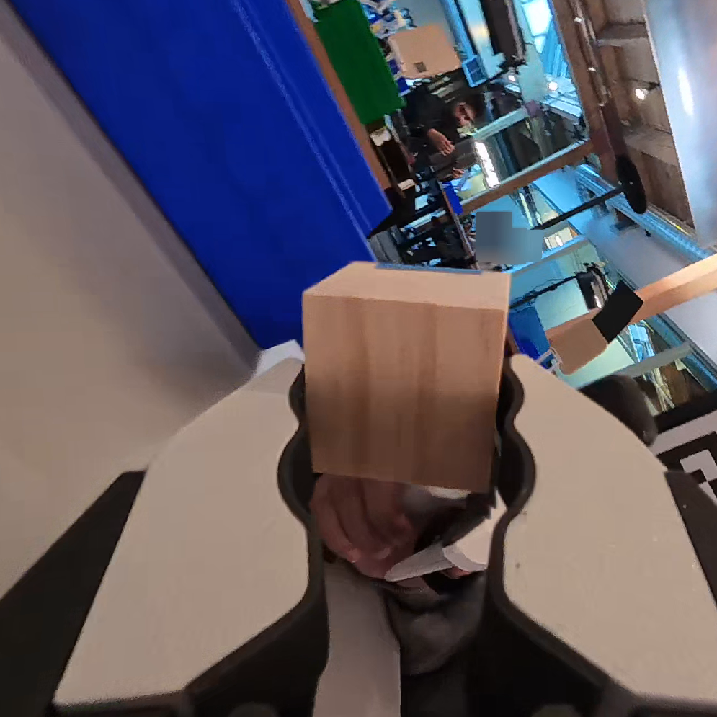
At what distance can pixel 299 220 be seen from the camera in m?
0.358

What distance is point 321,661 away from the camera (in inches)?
2.91

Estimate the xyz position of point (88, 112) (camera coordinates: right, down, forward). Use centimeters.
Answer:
(-14.4, -13.2, 34.8)

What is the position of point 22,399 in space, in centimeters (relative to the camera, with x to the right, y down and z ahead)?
(-11.5, 1.6, 21.5)

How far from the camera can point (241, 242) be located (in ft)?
1.222

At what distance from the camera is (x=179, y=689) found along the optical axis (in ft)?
0.201

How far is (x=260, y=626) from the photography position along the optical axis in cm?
6.7

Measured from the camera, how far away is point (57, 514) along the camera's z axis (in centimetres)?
20.3

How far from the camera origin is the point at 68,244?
0.910 ft

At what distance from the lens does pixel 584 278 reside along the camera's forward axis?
9.867ft

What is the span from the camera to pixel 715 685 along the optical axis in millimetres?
56
